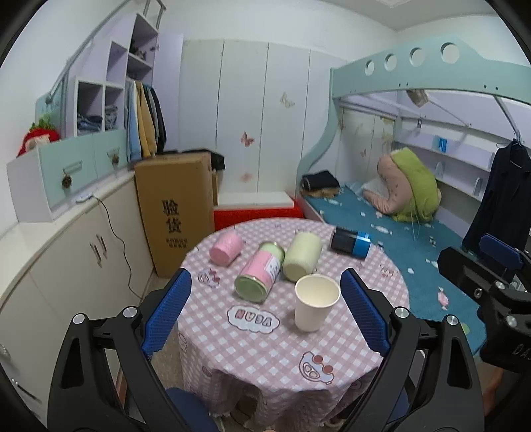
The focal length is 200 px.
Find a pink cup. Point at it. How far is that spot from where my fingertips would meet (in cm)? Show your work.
Where the fingertips would meet: at (265, 266), depth ≈ 13.1 cm
Pink cup: at (226, 247), depth ≈ 47.3 cm
Forward = object depth − fingertip depth = 47.3 − 13.1 = 34.2 cm
Right of the fingertips ≈ -9.3 cm
Down from the fingertips ≈ 4.5 cm
Total distance = √(forward² + right² + down²) = √(34.2² + (-9.3)² + 4.5²) = 35.7 cm
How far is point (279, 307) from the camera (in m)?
0.374
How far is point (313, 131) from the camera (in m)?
1.818
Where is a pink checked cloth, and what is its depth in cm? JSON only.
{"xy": [265, 358], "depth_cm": 26.8}
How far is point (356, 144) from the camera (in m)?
1.919
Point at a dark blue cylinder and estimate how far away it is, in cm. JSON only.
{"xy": [351, 241], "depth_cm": 51.5}
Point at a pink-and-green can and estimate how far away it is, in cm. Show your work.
Position in the image: (260, 271)
Edge pixels: (247, 263), (274, 282)
Span in pixels = √((274 − 247)² + (282 − 263)²) = 33 px
Actual span ≈ 6.6 cm
Depth = focal length × actual span / span in pixels = 200 × 6.6 / 33 = 40.0 cm
